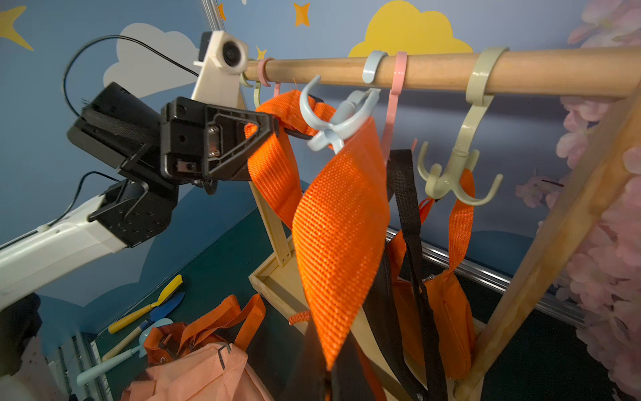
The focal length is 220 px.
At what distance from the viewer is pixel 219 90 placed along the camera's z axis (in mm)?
242

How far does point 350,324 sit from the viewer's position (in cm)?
7.0

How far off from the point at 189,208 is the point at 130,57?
44.9 cm

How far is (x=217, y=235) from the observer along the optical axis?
91.7 cm

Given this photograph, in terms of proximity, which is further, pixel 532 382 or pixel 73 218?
pixel 532 382

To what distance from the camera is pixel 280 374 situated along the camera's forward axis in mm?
525

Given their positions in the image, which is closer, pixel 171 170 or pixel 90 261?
pixel 171 170

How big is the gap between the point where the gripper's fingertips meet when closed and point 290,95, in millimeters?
191

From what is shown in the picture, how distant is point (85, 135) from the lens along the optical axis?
233 mm

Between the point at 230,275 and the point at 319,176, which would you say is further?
the point at 230,275

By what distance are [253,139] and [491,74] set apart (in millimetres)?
207

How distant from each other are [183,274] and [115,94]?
0.72 m

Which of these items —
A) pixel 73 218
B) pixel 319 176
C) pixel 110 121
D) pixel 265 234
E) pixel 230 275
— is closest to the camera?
pixel 319 176

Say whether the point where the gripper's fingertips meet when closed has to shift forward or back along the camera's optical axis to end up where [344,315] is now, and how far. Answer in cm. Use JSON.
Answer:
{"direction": "back", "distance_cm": 2.3}

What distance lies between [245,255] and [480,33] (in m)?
0.84

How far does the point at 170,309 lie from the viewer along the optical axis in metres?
0.69

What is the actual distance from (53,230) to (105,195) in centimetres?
6.3

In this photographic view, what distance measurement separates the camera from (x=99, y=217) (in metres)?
0.26

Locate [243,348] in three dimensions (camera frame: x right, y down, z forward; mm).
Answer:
(-186, 354, 541)

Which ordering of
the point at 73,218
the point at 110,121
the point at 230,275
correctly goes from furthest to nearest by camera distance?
1. the point at 230,275
2. the point at 73,218
3. the point at 110,121

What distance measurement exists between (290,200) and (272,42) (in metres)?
0.60

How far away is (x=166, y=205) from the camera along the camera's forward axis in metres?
0.29

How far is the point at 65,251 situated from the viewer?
271 mm

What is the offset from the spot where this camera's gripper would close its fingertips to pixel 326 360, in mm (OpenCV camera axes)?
(-3, -3, -27)

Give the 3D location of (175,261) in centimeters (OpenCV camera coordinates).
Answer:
(-53.2, 24.2, 82.1)

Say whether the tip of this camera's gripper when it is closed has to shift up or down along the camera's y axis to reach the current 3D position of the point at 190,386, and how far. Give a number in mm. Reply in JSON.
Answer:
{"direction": "down", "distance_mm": 321}

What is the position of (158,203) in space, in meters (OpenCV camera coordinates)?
(-0.203, 0.014, 0.280)
